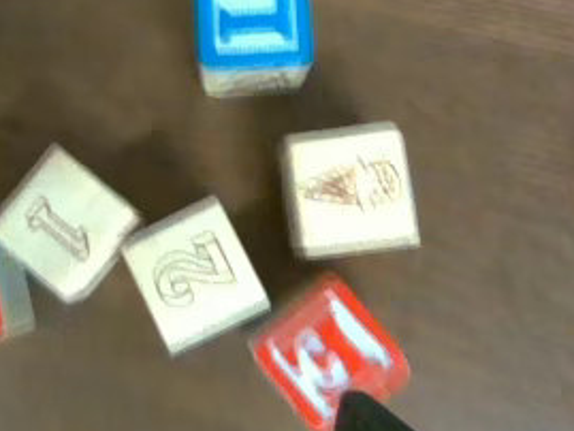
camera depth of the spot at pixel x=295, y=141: 185 mm
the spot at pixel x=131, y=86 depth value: 212 mm
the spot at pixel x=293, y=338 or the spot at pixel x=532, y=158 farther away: The spot at pixel x=532, y=158
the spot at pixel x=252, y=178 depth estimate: 214 mm
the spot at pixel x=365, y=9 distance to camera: 221 mm
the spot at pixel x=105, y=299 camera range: 208 mm
